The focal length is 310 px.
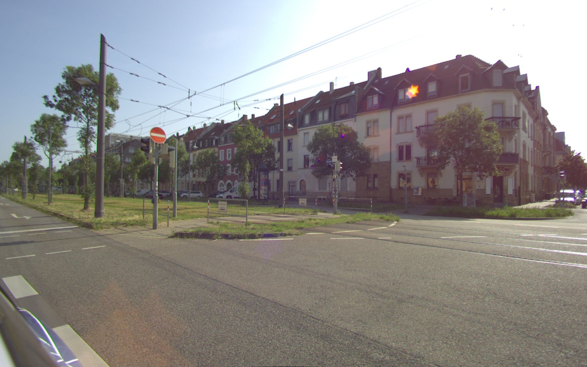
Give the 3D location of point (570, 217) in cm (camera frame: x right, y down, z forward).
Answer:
(1888, 231, 2042)

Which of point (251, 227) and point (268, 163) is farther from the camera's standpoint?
point (268, 163)

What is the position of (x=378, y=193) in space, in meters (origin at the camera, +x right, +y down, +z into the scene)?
(11.45, 1.34, 39.10)

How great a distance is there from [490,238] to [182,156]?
31890mm

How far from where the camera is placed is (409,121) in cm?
3693

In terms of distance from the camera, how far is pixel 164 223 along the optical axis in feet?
40.4

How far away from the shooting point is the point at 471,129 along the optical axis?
2616 centimetres

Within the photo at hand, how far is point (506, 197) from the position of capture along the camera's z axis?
102ft

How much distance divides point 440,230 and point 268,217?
303 inches

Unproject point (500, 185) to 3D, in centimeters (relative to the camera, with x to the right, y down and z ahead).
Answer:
(2179, 32, 3139)

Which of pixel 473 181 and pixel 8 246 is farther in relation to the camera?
pixel 473 181

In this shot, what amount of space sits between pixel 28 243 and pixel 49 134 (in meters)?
23.6

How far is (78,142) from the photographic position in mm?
17486

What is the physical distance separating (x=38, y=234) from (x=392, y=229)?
1159 centimetres

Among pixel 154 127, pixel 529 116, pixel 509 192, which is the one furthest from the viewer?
pixel 529 116

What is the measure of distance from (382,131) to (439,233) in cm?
3139

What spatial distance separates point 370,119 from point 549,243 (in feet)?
112

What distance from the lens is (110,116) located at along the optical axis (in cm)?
1829

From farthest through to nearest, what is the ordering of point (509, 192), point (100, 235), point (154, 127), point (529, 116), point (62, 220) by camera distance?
point (529, 116), point (509, 192), point (62, 220), point (154, 127), point (100, 235)

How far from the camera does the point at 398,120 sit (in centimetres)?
3779

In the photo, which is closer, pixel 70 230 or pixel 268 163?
pixel 70 230

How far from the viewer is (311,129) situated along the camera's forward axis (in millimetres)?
47797

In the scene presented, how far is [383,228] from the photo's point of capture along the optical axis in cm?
1074
